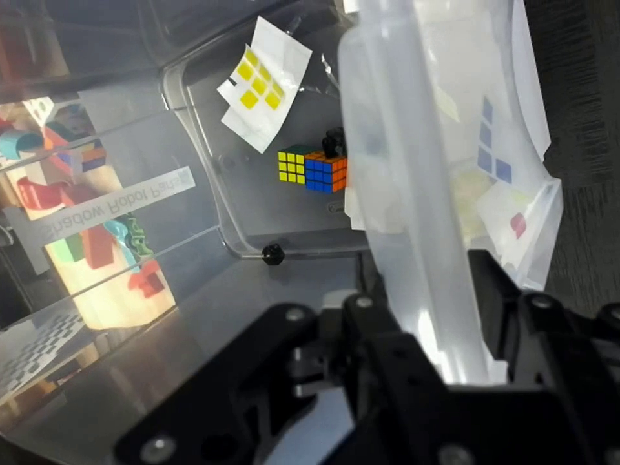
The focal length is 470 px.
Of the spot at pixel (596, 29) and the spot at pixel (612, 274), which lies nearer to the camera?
spot at pixel (596, 29)
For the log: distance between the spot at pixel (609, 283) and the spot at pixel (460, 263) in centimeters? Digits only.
136.5
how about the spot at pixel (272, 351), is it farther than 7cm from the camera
Yep
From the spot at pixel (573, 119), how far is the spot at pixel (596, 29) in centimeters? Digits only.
20.9
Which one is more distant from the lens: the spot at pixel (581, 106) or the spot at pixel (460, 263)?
spot at pixel (581, 106)
